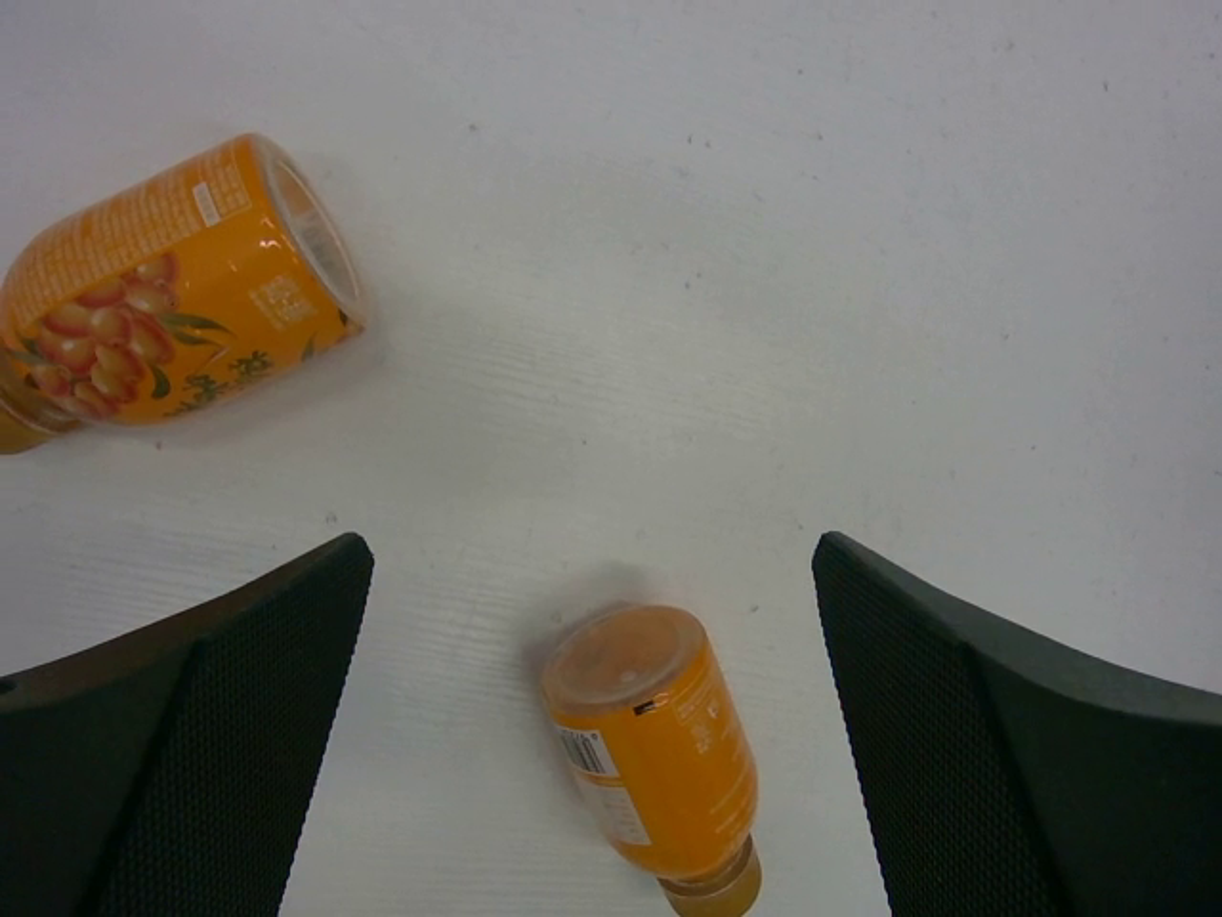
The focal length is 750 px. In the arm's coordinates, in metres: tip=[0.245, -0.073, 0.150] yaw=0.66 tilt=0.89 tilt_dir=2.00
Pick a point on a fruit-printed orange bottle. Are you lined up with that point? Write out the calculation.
Fruit-printed orange bottle: pixel (634, 686)
Spot straight below the gripper: (495, 534)
Gap right in the image ≈ 0.039 m
Gap up in the image ≈ -0.047 m
Image right, in the arm's axes = (cos(yaw), sin(yaw)) = (cos(0.66), sin(0.66)) = (0.790, 0.613)
Image up, in the arm's axes = (-sin(yaw), cos(yaw)) = (-0.613, 0.790)
Move = gap right · image right + gap up · image up = 0.039 · (0.790, 0.613) + (-0.047) · (-0.613, 0.790) = (0.060, -0.013) m
New position = tip + move = (0.245, -0.073) + (0.060, -0.013) = (0.305, -0.086) m
Length of the move = √(0.060² + (-0.013)²) = 0.061 m
Lined up (within 0.02 m)? 0.061 ≥ 0.02, so no
